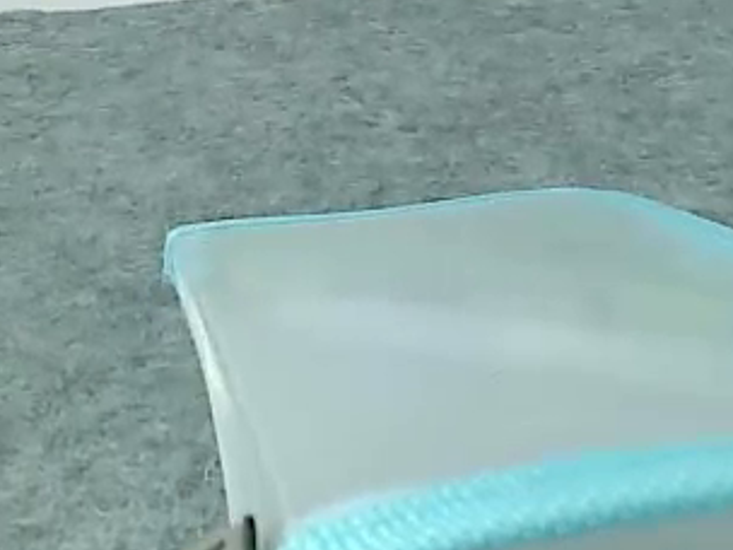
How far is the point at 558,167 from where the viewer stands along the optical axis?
0.34 metres

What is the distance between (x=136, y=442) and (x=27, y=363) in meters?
0.04

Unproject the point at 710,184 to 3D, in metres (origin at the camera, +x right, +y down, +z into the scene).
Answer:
(0.104, -0.027, 0.332)

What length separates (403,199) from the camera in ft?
1.11

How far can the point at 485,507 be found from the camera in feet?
0.35

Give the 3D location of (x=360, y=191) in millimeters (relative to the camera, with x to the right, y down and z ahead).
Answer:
(-2, -26, 342)

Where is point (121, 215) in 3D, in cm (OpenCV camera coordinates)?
(-7.6, -1.8, 34.2)

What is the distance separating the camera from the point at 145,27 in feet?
1.41

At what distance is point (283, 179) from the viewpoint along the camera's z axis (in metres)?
0.35

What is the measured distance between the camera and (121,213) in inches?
13.49

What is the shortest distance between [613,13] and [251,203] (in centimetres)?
16.3

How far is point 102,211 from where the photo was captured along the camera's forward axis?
1.130ft

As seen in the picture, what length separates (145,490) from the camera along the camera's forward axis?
0.26 metres

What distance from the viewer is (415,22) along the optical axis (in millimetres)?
417

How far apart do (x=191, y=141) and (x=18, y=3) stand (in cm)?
12.1

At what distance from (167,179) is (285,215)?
0.04m

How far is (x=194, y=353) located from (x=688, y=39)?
0.714ft
